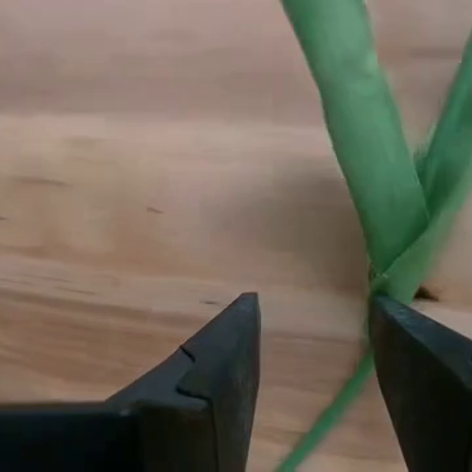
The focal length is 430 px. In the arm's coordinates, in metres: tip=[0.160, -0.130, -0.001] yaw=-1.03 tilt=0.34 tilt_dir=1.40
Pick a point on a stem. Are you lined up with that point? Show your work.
Stem: pixel (327, 413)
Where the gripper would land: (328, 296)
Gap right in the image ≈ 0.000 m
Gap up in the image ≈ -0.036 m
Image right, in the arm's axes = (cos(yaw), sin(yaw)) = (cos(-1.03), sin(-1.03)) = (0.515, -0.857)
Image up, in the arm's axes = (-sin(yaw), cos(yaw)) = (0.857, 0.515)
Move = gap right × image right + gap up × image up = 0.000 × (0.515, -0.857) + (-0.036) × (0.857, 0.515) = (-0.031, -0.019) m
Target = tip + move = (0.160, -0.130) + (-0.031, -0.019) = (0.129, -0.149) m
Length of the move = √((-0.031)² + (-0.019)²) = 0.036 m
Lined up (within 0.02 m)? 0.036 ≥ 0.02, so no
